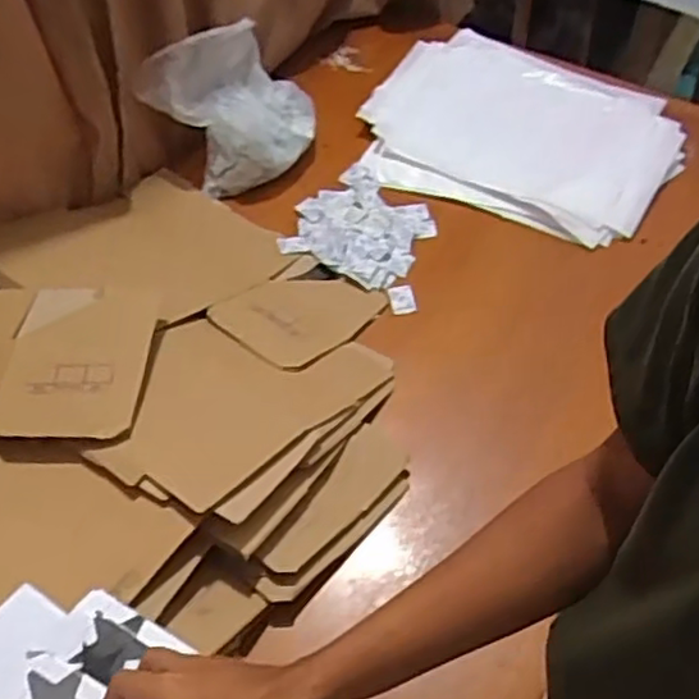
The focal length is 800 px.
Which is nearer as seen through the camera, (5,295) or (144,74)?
(5,295)

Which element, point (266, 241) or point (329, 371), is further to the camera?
point (266, 241)

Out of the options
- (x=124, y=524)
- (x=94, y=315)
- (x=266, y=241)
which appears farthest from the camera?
(x=266, y=241)

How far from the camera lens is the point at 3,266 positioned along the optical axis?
0.927 metres

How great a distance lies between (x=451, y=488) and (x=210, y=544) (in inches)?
10.06

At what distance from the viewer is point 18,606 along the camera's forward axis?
0.670 m

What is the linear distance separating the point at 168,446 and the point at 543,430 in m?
0.407

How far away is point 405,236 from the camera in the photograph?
1047 millimetres

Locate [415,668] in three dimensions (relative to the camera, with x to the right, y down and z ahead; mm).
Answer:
(43, 207, 518)

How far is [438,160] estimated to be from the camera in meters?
1.124

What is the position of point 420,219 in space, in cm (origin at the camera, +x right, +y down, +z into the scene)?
(9.5, -17.4, 107.5)

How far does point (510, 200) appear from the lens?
3.478ft

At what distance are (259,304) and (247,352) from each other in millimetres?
91

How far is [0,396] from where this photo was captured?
0.783m

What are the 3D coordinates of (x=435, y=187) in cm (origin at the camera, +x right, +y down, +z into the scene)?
(11.9, -22.2, 110.0)

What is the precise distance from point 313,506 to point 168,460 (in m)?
0.152

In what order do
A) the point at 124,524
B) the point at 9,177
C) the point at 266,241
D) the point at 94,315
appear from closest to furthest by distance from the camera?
the point at 124,524, the point at 94,315, the point at 9,177, the point at 266,241

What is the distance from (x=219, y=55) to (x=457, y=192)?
36.7 centimetres

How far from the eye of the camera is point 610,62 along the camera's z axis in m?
2.223

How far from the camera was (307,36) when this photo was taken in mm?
1372

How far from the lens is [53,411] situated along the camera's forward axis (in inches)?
29.96

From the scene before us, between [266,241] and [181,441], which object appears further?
[266,241]

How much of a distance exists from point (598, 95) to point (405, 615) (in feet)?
3.068
